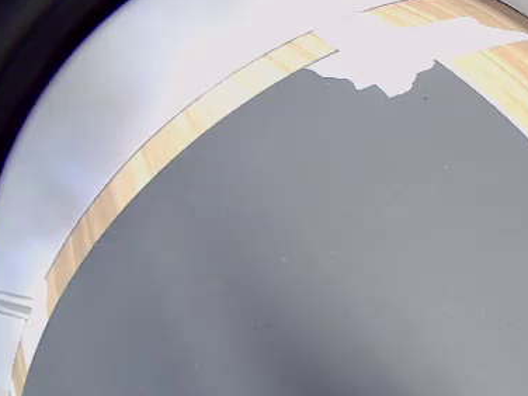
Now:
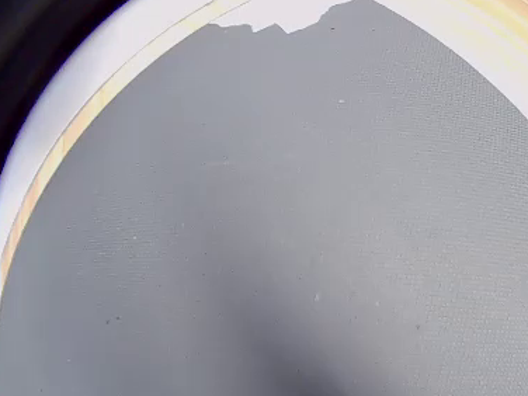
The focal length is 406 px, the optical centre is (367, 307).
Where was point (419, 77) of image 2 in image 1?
[492, 149]
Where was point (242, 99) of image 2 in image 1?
[364, 155]
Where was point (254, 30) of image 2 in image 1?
[357, 88]
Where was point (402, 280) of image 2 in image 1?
[495, 295]
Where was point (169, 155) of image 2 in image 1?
[304, 194]
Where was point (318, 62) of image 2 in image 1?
[419, 130]
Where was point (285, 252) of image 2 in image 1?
[418, 276]
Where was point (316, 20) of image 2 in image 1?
[409, 87]
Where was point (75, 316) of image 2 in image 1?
[203, 325]
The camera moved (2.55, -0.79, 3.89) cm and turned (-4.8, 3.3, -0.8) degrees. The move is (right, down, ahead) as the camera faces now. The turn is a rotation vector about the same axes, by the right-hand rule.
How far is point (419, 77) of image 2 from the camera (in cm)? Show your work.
Match in image 1: (492, 149)
Lens distortion: too large to triangulate
Estimated depth ~ 8.4 cm
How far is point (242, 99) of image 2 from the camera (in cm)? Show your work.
Match in image 1: (364, 155)
Lens distortion: too large to triangulate
Estimated depth ~ 8.5 cm
